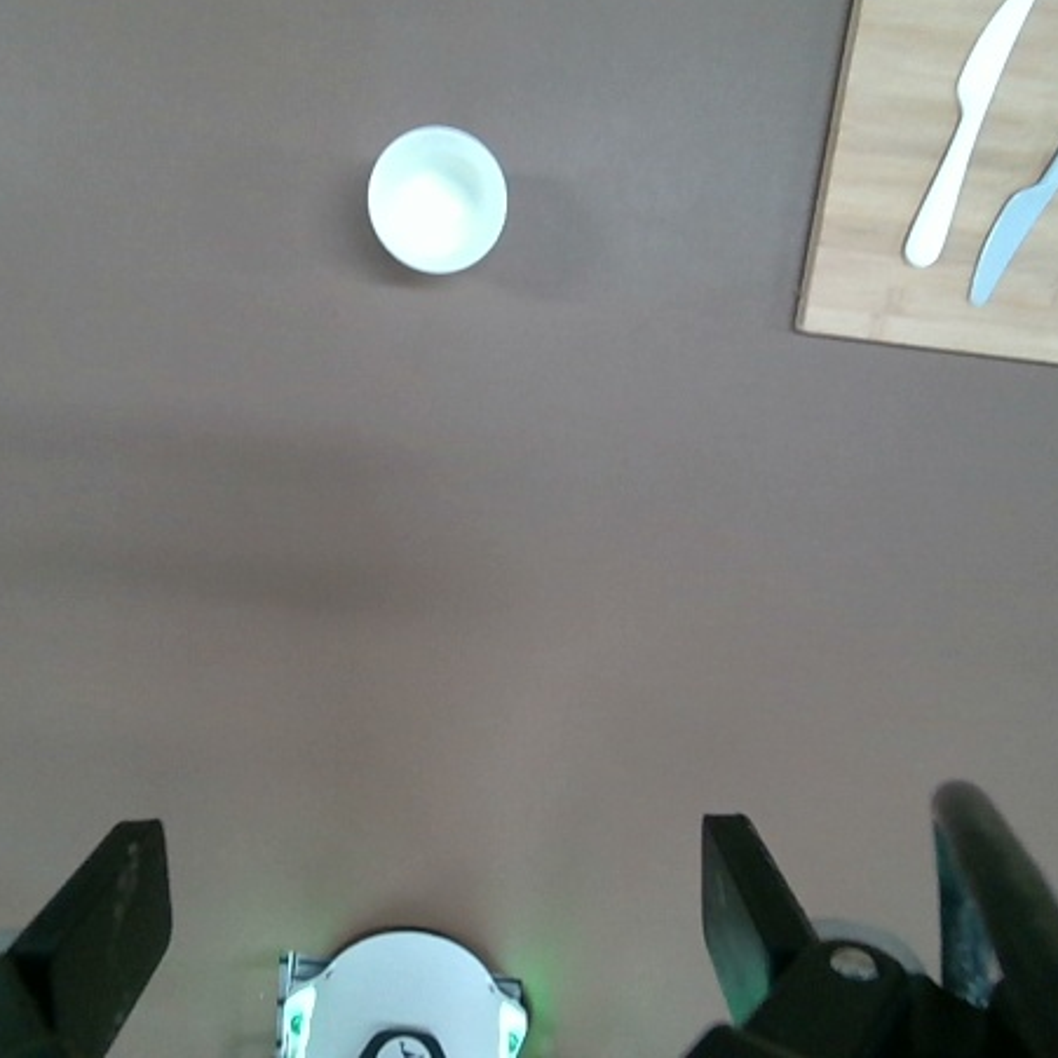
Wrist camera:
Along the viewing direction, how far away is the white cup? [millimetres] Reply in plain English.
Answer: From the lens, the white cup is about 526mm away.
Looking at the white cup, how wide is it? [millimetres] Reply in plain English.
Answer: The white cup is roughly 76mm across.
